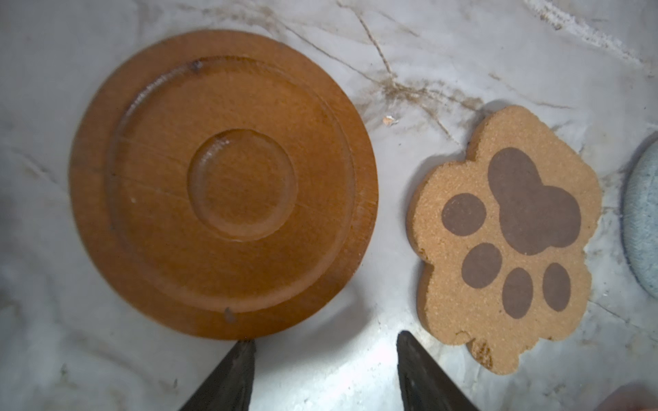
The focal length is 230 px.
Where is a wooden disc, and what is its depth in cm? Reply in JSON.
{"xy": [222, 173], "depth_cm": 8.0}
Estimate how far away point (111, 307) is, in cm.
7.9
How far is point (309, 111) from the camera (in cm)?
8.5
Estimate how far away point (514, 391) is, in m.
0.12
